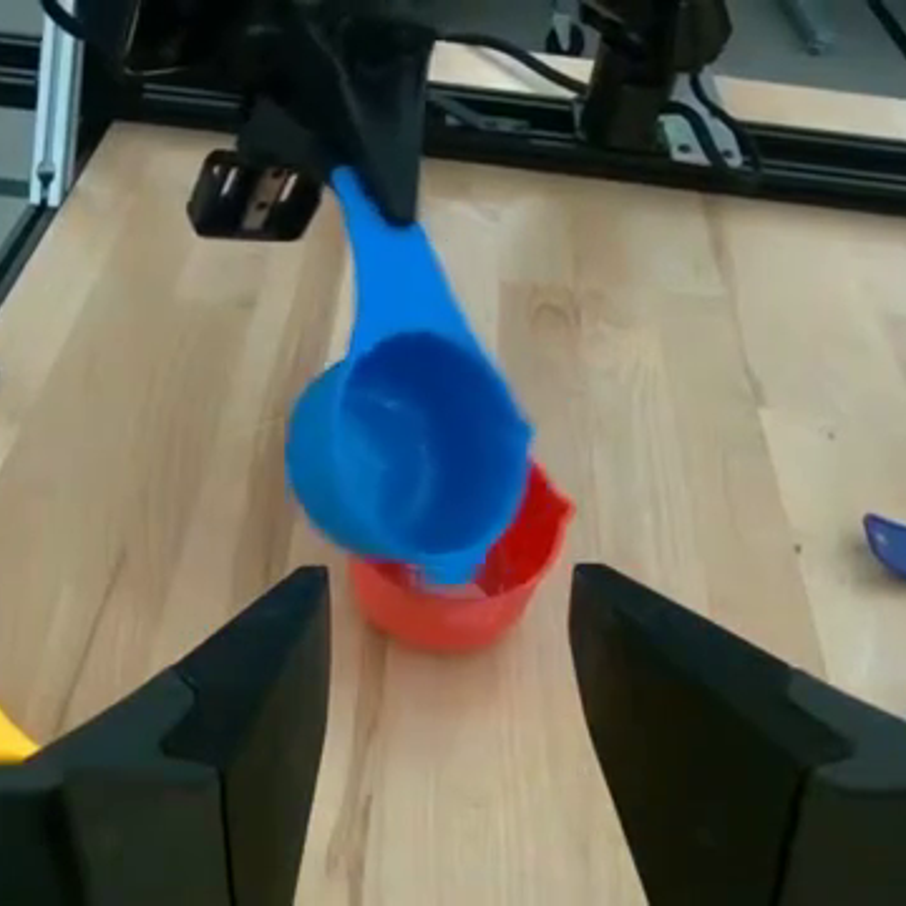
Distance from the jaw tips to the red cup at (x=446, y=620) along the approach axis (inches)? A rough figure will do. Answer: 7 in
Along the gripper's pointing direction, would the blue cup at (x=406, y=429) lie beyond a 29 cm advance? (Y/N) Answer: N
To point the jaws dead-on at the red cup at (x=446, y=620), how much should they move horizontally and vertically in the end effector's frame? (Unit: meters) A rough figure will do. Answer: right 0.02 m; down 0.11 m
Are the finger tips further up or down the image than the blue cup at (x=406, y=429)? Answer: down
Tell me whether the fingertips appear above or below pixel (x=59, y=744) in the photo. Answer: above
